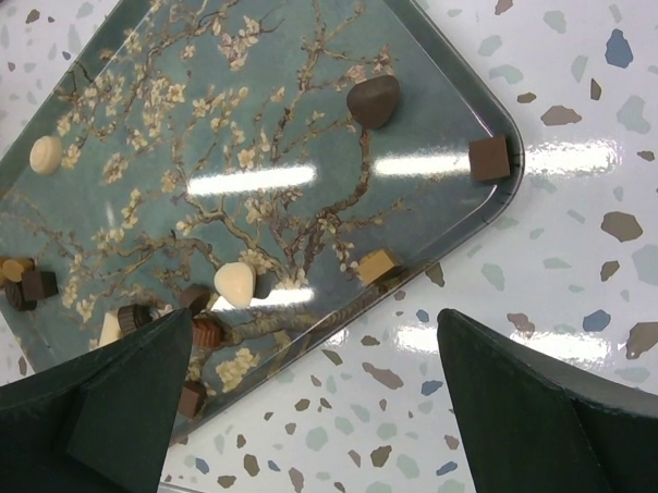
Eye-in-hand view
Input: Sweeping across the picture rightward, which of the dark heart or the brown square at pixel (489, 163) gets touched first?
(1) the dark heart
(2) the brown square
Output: 1
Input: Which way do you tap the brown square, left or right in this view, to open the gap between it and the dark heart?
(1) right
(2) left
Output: 1
